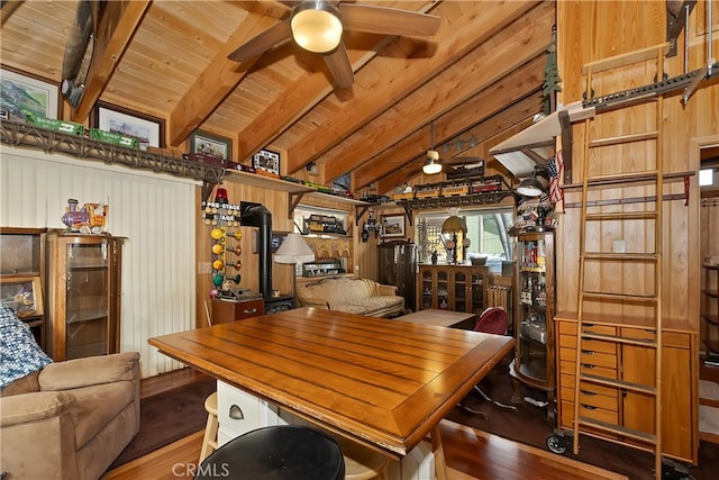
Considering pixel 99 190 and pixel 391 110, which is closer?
pixel 99 190

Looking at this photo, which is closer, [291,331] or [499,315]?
[291,331]

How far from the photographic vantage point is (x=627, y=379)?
2127 mm

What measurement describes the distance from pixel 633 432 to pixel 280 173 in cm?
493

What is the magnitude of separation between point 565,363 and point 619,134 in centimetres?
180

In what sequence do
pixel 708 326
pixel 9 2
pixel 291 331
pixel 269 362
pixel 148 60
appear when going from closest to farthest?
pixel 269 362 < pixel 291 331 < pixel 9 2 < pixel 148 60 < pixel 708 326

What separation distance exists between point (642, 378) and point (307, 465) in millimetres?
2321

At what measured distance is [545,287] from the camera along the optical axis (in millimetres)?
2764

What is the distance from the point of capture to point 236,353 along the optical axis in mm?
1433

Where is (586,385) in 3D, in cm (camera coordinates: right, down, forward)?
(166, 106, 227)

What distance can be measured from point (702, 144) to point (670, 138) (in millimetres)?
178

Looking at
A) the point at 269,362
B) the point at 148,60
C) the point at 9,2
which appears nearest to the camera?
the point at 269,362

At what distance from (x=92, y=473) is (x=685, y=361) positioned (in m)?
3.62

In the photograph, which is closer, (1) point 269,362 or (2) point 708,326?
(1) point 269,362

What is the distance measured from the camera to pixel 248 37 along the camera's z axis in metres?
2.81

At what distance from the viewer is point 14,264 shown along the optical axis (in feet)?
8.58

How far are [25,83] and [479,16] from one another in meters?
4.26

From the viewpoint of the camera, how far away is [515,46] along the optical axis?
373 centimetres

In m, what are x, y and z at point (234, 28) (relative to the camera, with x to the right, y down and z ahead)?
(-1.18, -1.99, 2.94)

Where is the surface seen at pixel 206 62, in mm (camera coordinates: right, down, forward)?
(-1588, -1839, 3227)

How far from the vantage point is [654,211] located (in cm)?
211

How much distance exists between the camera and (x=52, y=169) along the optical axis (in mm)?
2838

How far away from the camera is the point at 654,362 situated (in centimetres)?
206
